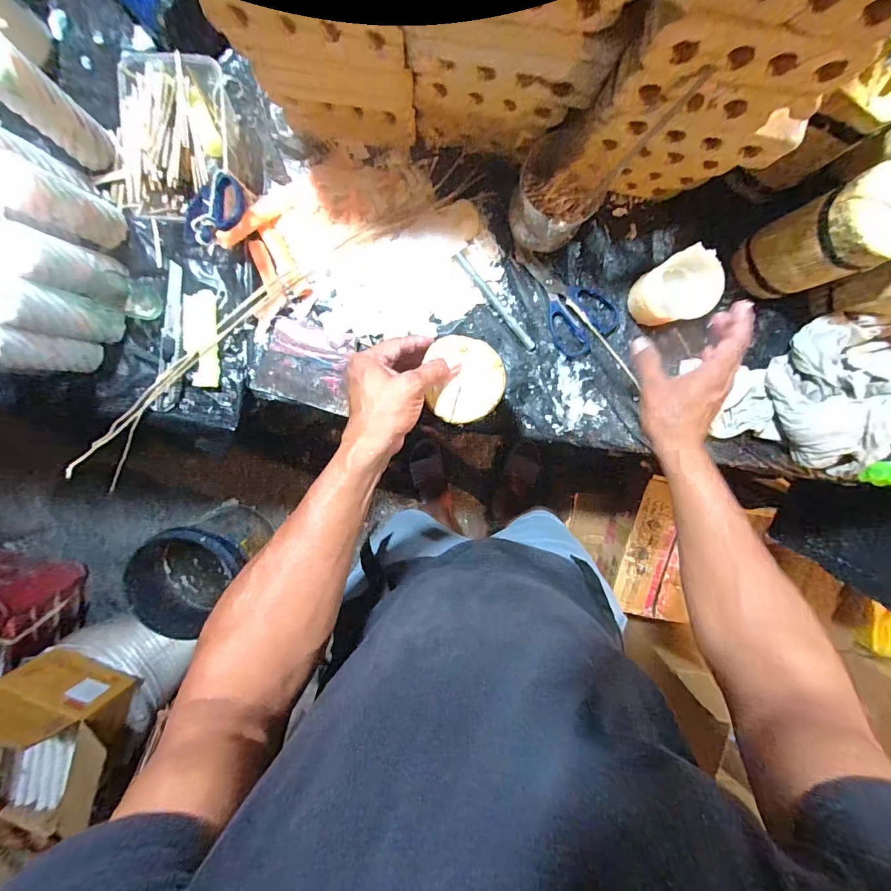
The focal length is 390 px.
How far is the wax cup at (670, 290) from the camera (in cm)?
49.7
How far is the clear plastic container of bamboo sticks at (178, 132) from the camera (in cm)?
48.0
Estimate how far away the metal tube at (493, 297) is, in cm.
52.9
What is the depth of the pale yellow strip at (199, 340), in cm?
53.3
